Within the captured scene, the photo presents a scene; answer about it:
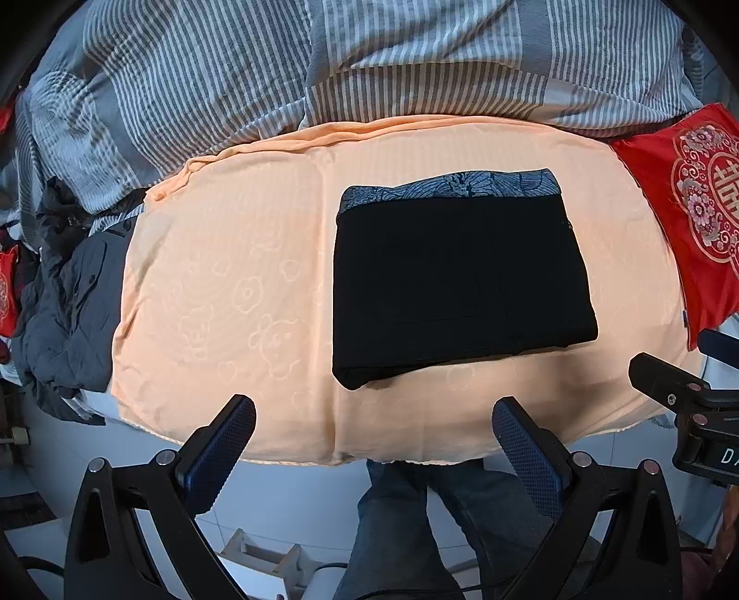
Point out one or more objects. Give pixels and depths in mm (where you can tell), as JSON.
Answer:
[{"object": "grey striped duvet", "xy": [370, 60]}, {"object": "black pants", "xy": [457, 277], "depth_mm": 243}, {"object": "peach blanket", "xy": [231, 277], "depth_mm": 348}]

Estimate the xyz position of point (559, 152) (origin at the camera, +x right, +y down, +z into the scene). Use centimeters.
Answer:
(29.9, -26.0, 32.5)

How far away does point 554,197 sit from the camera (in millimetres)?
228

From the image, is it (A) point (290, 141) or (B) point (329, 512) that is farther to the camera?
(B) point (329, 512)

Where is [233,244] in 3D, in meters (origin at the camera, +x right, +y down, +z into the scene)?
(-0.194, -0.099, 0.361)

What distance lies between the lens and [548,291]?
0.225m

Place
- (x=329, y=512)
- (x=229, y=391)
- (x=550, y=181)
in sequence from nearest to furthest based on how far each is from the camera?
(x=550, y=181), (x=229, y=391), (x=329, y=512)

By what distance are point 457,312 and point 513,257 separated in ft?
0.251

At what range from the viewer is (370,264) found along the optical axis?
0.256m

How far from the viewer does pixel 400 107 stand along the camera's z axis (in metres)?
0.348

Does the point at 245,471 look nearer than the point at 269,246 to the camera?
No

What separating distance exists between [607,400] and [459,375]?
21.5 cm

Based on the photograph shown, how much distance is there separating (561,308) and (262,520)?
106.8 cm

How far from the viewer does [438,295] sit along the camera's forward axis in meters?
0.244

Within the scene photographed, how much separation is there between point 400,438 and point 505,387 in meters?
0.131

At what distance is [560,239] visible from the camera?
229 millimetres

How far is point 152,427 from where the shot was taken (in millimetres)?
346

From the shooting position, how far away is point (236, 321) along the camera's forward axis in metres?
0.334
